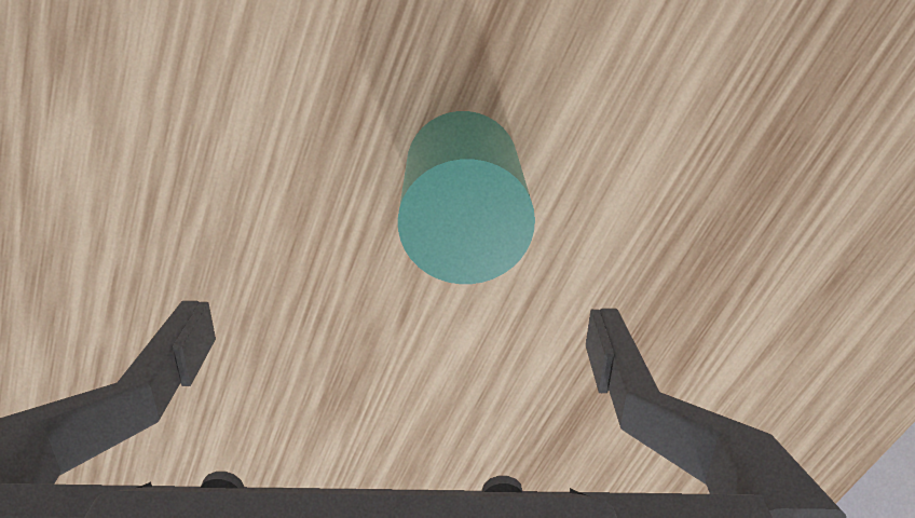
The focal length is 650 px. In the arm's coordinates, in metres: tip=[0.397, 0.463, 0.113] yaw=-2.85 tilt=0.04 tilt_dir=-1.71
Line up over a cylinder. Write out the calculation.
Cylinder: at (464, 200)
Where the gripper would land: (412, 214)
Error right in the image ≈ 0.014 m
Error up in the image ≈ 0.005 m
Image right, in the arm's axes = (cos(yaw), sin(yaw)) = (cos(-2.85), sin(-2.85)) = (-0.958, -0.287)
Image up, in the arm's axes = (-sin(yaw), cos(yaw)) = (0.287, -0.958)
Move = error right × image right + error up × image up = 0.014 × (-0.958, -0.287) + 0.005 × (0.287, -0.958) = (-0.012, -0.009) m
New position = tip + move = (0.397, 0.463) + (-0.012, -0.009) = (0.385, 0.454) m
Length of the move = √((-0.012)² + (-0.009)²) = 0.015 m
Lined up before the move (within 0.02 m)? 0.015 < 0.02, so yes
